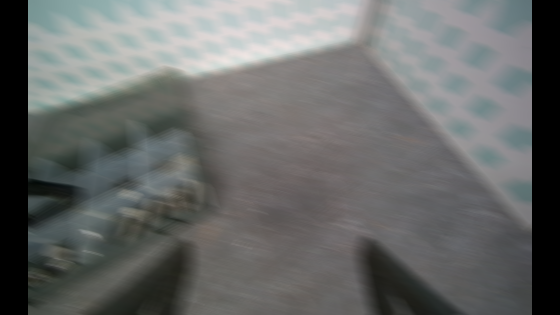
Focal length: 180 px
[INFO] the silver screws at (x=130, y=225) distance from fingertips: 26.7 cm
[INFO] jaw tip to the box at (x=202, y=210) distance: 17.9 cm
